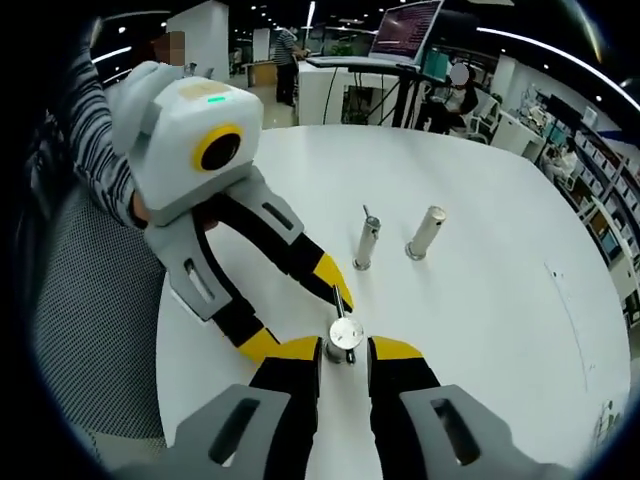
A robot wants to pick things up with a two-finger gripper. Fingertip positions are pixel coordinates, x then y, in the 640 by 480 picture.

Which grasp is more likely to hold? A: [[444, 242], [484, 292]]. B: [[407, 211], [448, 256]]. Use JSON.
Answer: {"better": "B", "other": "misses"}

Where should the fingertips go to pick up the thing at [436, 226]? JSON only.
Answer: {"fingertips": [[409, 222], [443, 243]]}

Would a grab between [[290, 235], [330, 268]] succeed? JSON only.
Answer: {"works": false, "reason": "misses"}

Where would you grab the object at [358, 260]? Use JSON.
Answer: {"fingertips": [[346, 229], [387, 261]]}

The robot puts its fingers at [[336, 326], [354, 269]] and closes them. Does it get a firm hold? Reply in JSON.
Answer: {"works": false, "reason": "finger_hits_object"}

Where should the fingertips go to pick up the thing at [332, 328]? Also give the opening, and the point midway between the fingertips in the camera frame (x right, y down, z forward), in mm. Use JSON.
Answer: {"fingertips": [[311, 340], [368, 353]], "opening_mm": 41, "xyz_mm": [5, 72, 134]}

